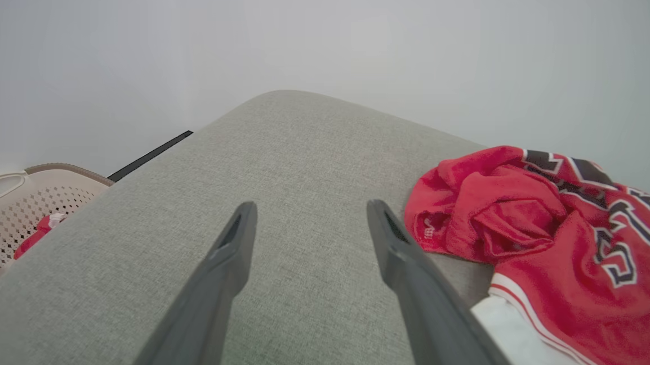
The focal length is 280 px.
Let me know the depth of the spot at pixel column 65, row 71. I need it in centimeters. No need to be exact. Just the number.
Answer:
49
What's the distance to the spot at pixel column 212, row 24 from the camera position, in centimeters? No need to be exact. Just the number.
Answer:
63
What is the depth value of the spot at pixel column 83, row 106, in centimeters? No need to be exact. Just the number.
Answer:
55
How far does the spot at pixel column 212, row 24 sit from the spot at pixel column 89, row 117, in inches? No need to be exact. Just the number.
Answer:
14
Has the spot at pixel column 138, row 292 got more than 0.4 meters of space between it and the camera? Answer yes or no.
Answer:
no
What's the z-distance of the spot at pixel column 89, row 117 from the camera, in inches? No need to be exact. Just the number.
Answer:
23
